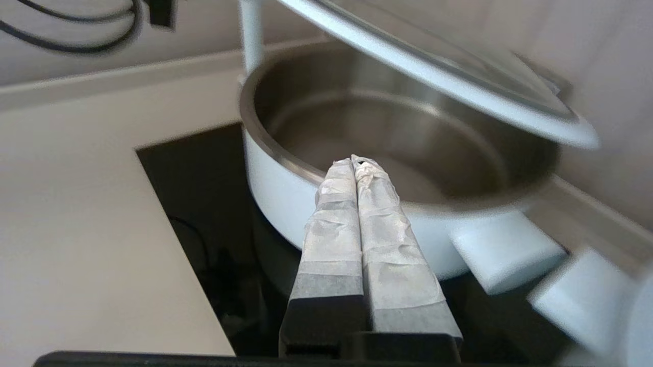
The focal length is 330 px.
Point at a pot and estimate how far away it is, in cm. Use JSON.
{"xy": [332, 106], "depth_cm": 45.8}
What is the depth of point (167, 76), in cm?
54.4
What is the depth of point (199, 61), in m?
0.563
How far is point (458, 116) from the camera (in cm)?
42.7
